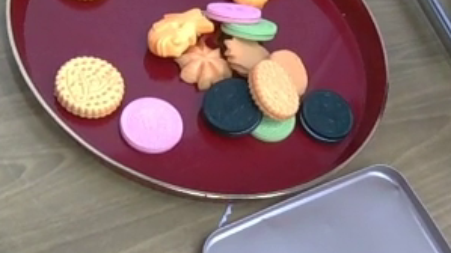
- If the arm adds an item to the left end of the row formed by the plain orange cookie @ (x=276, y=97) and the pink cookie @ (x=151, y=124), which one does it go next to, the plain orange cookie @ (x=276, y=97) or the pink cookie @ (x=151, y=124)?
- the pink cookie
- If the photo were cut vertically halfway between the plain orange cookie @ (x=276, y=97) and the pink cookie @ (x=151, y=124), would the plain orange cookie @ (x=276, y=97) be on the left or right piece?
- right
